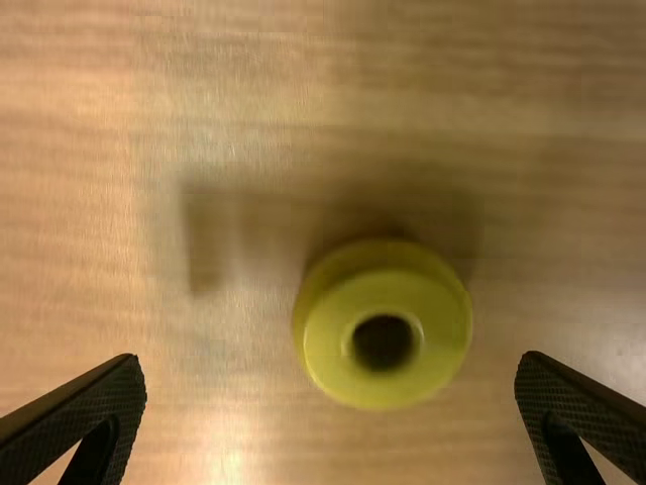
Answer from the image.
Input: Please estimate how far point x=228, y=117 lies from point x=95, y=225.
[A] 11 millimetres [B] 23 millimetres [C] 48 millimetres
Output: [C]
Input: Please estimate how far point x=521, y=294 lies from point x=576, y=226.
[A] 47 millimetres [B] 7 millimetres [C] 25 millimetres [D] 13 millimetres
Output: [C]
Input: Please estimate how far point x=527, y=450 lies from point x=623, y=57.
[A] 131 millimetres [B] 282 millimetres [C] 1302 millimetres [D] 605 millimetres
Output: [A]
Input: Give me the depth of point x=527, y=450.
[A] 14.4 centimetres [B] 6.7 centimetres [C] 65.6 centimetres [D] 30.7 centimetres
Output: [A]
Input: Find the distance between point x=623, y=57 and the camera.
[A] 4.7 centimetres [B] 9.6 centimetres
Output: [B]
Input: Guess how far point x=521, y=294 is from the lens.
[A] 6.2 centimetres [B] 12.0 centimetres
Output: [B]
